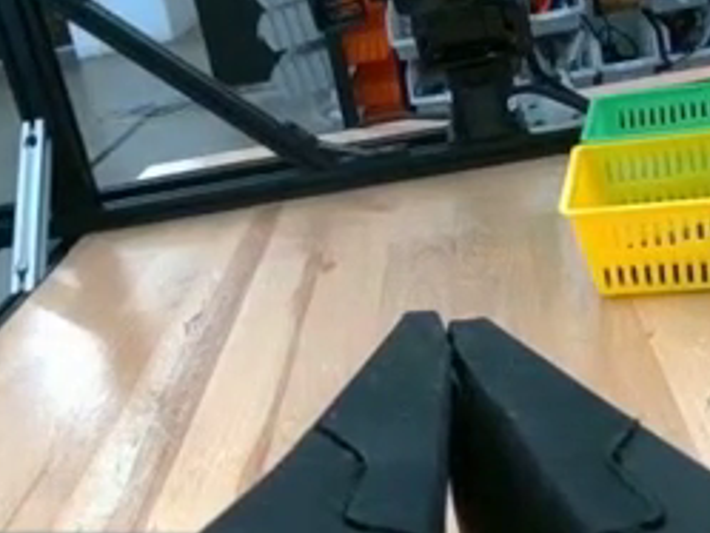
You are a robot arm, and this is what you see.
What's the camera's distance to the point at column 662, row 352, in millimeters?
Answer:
459 millimeters
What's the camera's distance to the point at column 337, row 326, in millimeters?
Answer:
551 millimeters
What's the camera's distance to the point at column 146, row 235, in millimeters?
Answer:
771 millimeters
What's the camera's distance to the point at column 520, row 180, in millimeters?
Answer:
702 millimeters
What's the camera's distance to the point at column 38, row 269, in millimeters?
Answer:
721 millimeters
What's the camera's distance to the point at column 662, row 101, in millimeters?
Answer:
624 millimeters
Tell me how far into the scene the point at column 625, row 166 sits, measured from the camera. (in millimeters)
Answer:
574 millimeters
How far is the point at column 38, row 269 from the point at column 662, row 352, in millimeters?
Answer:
476 millimeters
